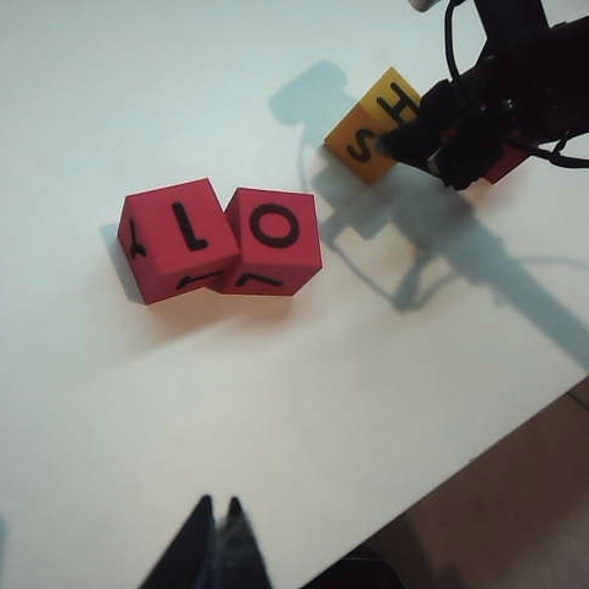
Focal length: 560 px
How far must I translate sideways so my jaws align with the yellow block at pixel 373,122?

The left-right offset of the yellow block at pixel 373,122 with respect to the end effector is 0.076 meters right.

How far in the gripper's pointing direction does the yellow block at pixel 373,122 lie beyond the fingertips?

Along the gripper's pointing direction, the yellow block at pixel 373,122 lies ahead of the fingertips by 0.334 meters.

